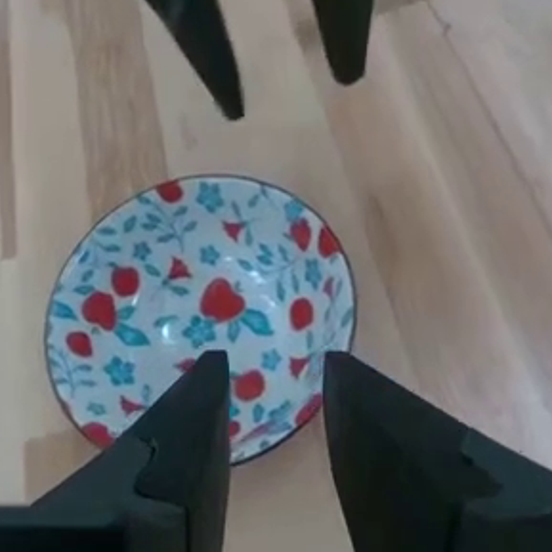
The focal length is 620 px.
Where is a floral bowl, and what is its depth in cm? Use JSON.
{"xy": [207, 270], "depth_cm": 28.5}
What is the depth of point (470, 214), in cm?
28.4
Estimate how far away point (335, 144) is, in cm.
31.8
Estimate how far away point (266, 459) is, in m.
0.258
